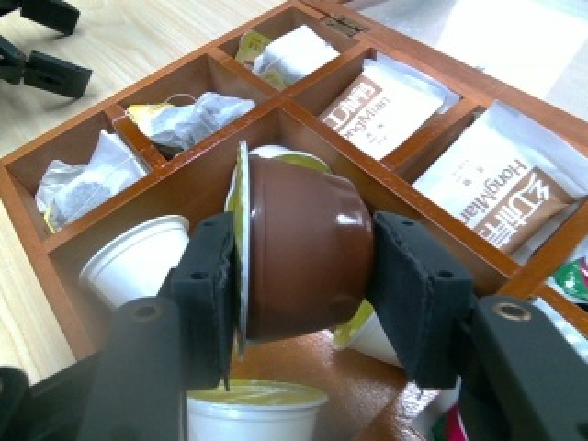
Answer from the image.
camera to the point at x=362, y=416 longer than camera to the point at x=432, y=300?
Yes

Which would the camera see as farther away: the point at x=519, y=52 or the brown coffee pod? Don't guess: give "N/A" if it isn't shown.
Depth comparison of the point at x=519, y=52 and the brown coffee pod: the farther is the point at x=519, y=52.

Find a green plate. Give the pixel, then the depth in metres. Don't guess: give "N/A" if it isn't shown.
N/A

